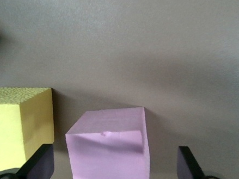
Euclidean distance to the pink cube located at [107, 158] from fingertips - 0.010 metres
